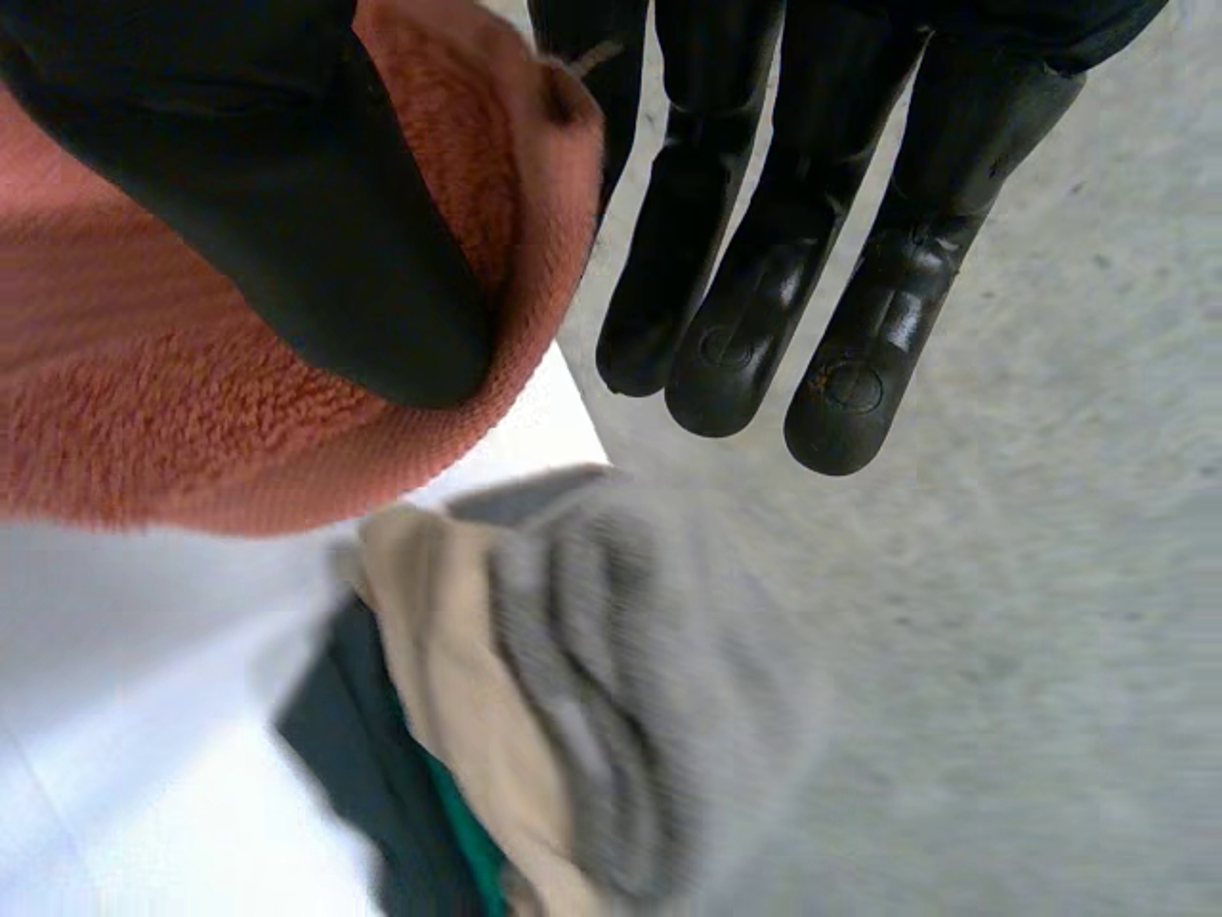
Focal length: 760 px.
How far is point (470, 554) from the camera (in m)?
0.310
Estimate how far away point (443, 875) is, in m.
0.344
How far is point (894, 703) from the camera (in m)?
0.711
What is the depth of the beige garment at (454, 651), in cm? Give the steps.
Physical size ≈ 16.0 cm
Edges: (416, 511), (513, 865)
Apparent size = √((513 − 416)² + (865 − 511)²) = 367 px
Distance = focal length × physical size / apparent size = 760 × 16.0 / 367 = 33.1 cm
